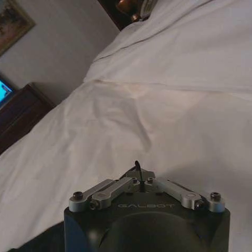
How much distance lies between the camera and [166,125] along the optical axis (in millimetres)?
367

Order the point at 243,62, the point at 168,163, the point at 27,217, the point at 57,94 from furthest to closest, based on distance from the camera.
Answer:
the point at 57,94 > the point at 27,217 > the point at 168,163 > the point at 243,62

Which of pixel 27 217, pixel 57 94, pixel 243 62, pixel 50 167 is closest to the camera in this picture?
pixel 243 62

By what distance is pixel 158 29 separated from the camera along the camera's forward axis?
510 millimetres

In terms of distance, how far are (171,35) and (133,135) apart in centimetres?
19.8

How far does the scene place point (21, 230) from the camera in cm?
40.7

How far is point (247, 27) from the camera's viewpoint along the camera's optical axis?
0.235 meters

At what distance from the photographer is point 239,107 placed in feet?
0.877

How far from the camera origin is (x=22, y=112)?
2.666 meters

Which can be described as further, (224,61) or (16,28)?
(16,28)

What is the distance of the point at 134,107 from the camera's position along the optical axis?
0.552m

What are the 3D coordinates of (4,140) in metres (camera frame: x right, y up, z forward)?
(-1.584, -0.188, 2.677)

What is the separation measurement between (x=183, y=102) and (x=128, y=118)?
0.497ft

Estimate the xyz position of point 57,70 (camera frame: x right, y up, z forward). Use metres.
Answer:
(-1.035, 0.848, 3.126)

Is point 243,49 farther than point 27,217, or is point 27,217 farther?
point 27,217

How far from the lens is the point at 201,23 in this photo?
11.82 inches

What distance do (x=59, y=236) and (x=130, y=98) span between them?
410mm

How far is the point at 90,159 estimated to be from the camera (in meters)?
0.447

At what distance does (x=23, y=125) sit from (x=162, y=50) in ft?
8.897

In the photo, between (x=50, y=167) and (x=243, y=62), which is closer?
(x=243, y=62)

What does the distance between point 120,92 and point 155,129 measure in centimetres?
34.4

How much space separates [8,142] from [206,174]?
2961mm

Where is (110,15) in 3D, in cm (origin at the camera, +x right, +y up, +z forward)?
(-22.0, 165.0, 304.6)
